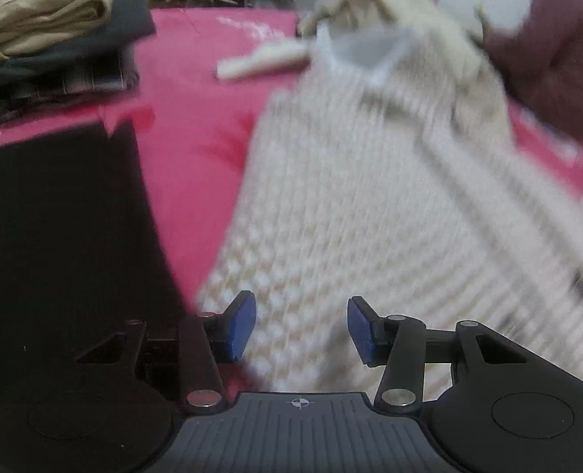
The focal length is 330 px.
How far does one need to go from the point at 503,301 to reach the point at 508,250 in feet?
0.216

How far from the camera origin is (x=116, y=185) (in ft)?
0.708

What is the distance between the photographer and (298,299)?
0.196 meters

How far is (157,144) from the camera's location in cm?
28.6

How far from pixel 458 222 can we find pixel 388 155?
0.099 meters

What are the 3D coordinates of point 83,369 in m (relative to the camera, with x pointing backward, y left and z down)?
(-0.064, 0.051, 0.033)

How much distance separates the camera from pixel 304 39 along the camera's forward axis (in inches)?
18.28

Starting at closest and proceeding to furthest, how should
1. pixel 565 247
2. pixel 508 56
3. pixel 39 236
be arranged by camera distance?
pixel 39 236 < pixel 565 247 < pixel 508 56

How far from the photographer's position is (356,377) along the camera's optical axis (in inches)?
6.81

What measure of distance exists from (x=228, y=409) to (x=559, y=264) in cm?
37.9

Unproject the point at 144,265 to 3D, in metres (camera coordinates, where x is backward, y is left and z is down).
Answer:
(-0.189, 0.090, 0.019)

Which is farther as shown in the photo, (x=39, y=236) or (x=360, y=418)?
(x=39, y=236)

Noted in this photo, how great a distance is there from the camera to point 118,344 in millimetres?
83

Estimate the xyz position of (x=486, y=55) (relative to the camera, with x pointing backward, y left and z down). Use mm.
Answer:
(-748, -582, -542)

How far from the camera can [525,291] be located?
245 mm

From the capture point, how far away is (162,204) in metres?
0.241

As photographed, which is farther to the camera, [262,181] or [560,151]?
[560,151]

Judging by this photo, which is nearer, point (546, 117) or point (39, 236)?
point (39, 236)

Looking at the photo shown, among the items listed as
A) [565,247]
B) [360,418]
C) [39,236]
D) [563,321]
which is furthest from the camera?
[565,247]

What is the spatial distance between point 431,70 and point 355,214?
28.2 cm

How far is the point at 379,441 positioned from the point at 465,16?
1974 millimetres

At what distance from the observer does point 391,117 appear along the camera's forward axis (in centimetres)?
35.8

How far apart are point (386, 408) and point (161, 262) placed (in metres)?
0.171
